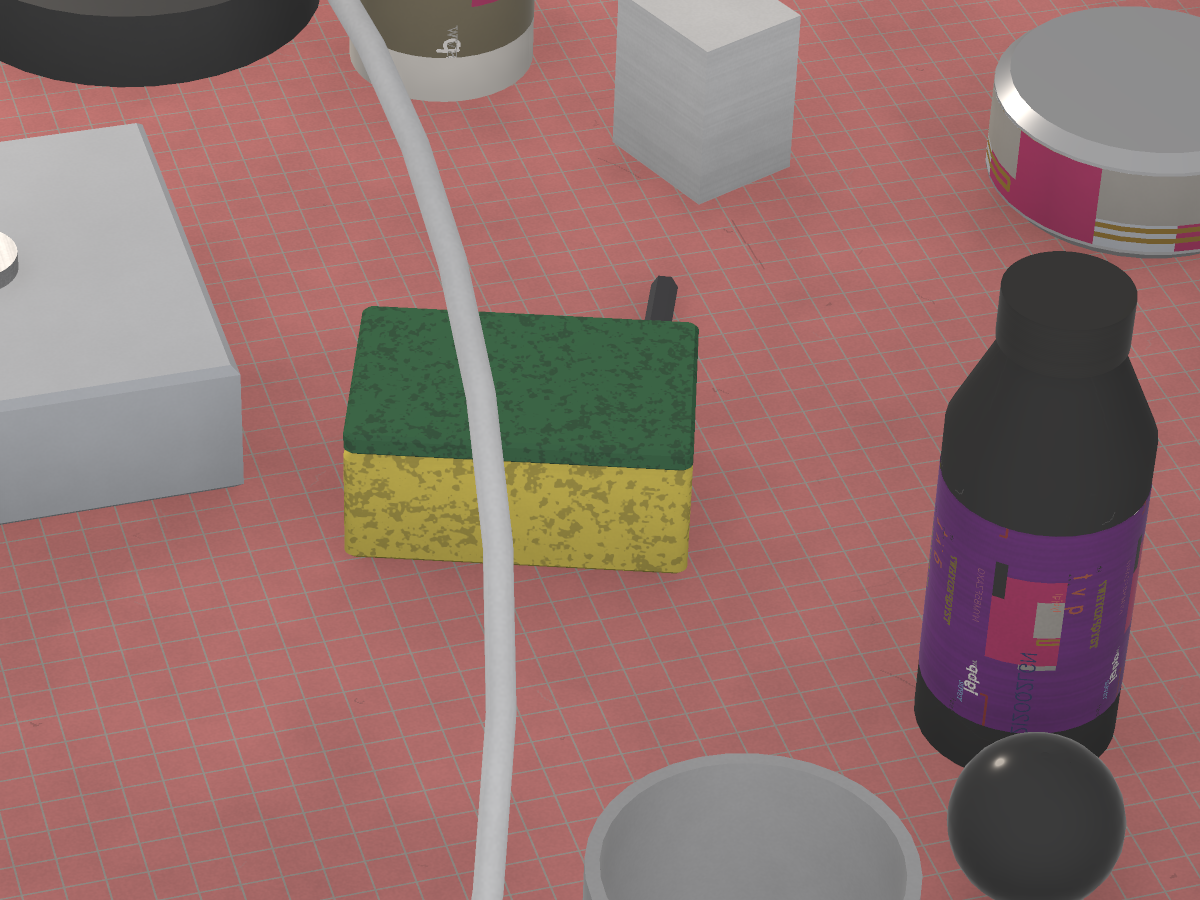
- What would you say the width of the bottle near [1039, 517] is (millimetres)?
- 47 millimetres
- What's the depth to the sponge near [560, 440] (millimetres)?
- 936 millimetres
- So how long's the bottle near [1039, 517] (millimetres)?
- 116 millimetres
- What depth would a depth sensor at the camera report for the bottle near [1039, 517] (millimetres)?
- 855 millimetres
